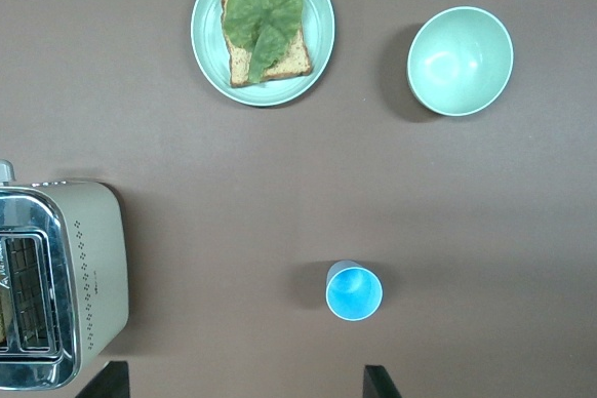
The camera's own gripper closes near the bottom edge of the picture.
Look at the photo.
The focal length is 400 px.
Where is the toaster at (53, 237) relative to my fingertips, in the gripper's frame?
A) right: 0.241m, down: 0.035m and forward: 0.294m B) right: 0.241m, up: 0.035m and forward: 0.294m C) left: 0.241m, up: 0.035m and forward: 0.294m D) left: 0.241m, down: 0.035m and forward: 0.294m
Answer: C)
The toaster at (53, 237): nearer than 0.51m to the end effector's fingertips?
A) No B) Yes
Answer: B)
